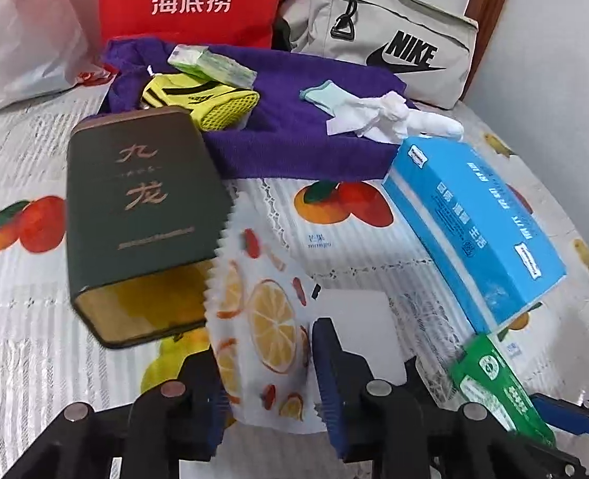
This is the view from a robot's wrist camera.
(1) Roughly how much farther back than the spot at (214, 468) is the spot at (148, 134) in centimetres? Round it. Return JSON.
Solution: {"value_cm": 4}
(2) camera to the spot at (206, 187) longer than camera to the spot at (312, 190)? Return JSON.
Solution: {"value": false}
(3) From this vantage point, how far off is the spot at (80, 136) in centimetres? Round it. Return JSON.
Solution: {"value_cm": 15}
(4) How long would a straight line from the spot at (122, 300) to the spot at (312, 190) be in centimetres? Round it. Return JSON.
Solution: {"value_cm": 17}
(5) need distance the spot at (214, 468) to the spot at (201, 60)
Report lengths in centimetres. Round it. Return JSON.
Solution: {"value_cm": 29}
